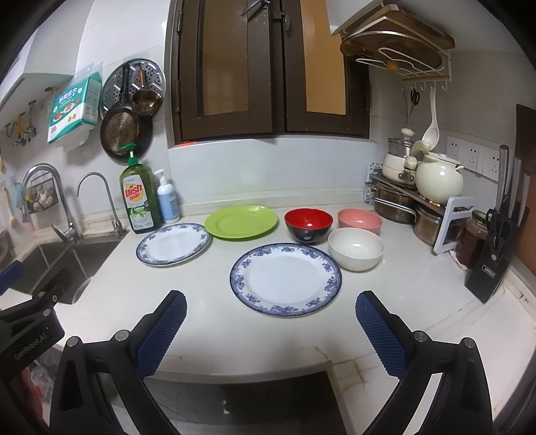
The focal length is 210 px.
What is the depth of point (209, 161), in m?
0.63
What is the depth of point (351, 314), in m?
0.31
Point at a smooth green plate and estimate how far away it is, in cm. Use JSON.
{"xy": [241, 222], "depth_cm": 62.7}
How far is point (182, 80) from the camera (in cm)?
52.6
